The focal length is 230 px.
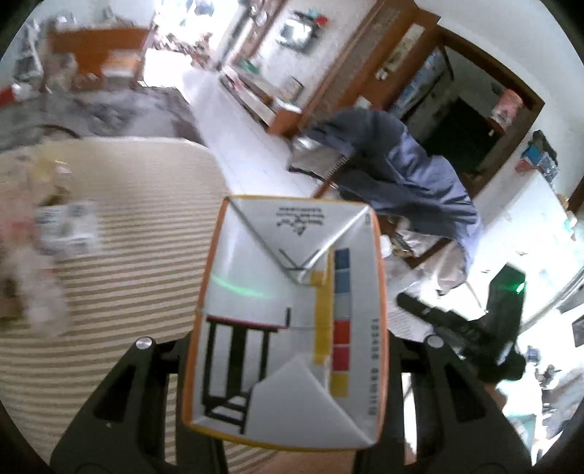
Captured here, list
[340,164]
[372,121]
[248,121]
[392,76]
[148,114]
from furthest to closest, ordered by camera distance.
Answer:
[248,121] → [392,76] → [340,164] → [372,121] → [148,114]

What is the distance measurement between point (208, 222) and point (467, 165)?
3834 millimetres

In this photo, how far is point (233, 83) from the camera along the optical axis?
2.888 metres

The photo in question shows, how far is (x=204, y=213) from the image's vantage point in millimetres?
295

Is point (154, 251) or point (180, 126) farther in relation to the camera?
point (180, 126)

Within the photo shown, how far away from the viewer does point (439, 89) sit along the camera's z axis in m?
2.103

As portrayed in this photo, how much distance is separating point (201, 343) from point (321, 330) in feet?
0.127

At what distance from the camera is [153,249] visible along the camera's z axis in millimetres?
223

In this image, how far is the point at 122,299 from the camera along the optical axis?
0.169 m

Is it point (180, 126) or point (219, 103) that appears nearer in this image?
point (180, 126)

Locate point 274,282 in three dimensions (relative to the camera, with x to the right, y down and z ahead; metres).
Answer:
(-0.005, 0.017, 0.072)

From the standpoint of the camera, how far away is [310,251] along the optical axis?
2.99 inches

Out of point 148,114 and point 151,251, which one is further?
point 148,114

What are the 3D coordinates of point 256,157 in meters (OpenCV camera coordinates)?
(-0.319, -0.668, 2.005)

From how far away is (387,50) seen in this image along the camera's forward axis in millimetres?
1567

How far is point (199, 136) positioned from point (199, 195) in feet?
0.632

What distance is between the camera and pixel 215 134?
196.7cm

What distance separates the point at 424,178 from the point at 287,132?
242.8 cm

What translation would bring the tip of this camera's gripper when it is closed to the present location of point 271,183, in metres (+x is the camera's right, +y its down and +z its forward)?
(-0.154, -0.416, 1.708)

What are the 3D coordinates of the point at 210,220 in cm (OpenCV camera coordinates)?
(-10.9, -1.2, 29.3)

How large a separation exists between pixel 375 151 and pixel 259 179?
4.429 ft

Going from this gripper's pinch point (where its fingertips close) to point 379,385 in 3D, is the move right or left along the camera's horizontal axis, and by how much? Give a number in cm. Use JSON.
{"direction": "right", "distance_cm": 2.8}

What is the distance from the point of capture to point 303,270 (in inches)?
2.88

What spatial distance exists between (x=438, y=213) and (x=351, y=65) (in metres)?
2.248

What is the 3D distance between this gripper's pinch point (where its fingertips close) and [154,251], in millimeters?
180

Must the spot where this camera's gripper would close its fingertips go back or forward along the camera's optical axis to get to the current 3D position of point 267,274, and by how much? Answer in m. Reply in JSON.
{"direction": "back", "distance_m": 0.057}

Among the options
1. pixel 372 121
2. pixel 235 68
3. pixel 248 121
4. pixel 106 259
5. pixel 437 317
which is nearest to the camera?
pixel 437 317
